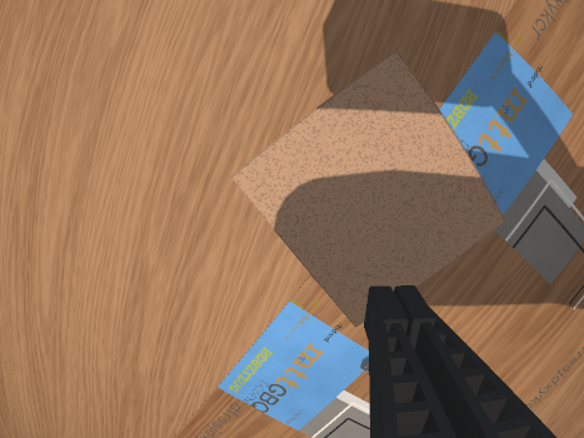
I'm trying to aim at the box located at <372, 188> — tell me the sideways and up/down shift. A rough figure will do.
0 cm left; 3 cm up

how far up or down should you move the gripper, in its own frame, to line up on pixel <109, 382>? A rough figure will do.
14 cm down

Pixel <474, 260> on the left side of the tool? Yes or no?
no

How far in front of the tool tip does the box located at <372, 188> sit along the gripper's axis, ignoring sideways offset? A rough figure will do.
3 cm

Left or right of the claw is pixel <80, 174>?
left

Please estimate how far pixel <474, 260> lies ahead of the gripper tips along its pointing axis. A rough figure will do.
9 cm

